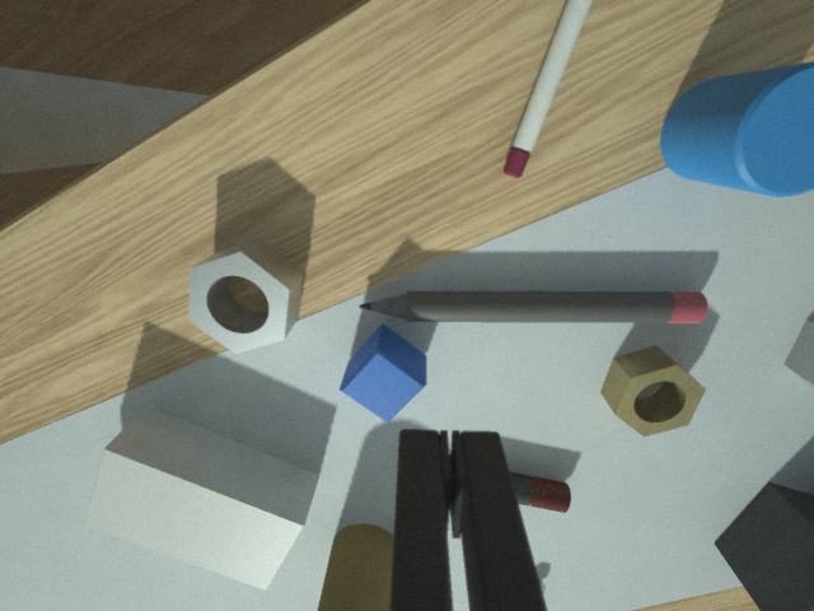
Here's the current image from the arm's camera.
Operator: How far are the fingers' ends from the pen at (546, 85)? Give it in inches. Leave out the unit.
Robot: 4.9
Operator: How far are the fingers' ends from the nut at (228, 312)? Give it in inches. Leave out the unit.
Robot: 4.6
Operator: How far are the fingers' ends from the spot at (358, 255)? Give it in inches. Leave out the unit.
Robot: 3.8
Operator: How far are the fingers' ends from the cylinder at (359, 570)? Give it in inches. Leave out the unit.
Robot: 5.8
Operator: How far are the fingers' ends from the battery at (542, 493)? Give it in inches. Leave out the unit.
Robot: 5.0
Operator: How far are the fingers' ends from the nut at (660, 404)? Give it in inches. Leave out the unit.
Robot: 5.3
